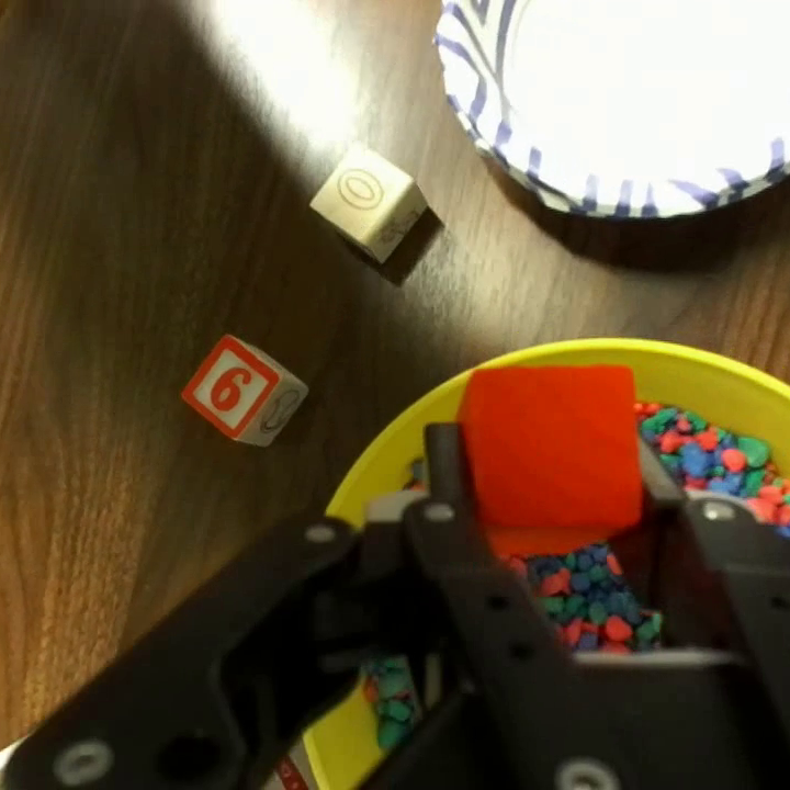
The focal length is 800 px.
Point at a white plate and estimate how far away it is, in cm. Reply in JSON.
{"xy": [649, 105], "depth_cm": 29.8}
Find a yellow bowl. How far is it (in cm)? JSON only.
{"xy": [692, 380], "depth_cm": 22.8}
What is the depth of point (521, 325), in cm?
30.7
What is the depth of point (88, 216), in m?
0.36
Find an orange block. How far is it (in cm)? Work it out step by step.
Location: (546, 418)
Edge pixels: (470, 465), (636, 452)
Size in the image = sqrt((636 - 470)^2 + (465 - 452)^2) = 167 px
Actual size ≈ 3.1 cm
Depth = focal length * actual size / size in the image = 800 * 3.1 / 167 = 14.9 cm
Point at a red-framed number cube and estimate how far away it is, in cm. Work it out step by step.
Location: (244, 391)
Edge pixels: (203, 362), (285, 424)
Size in the image = sqrt((285 - 203)^2 + (424 - 362)^2) = 103 px
Actual size ≈ 4.0 cm
Depth = focal length * actual size / size in the image = 800 * 4.0 / 103 = 31.1 cm
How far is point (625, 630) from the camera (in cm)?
23.6
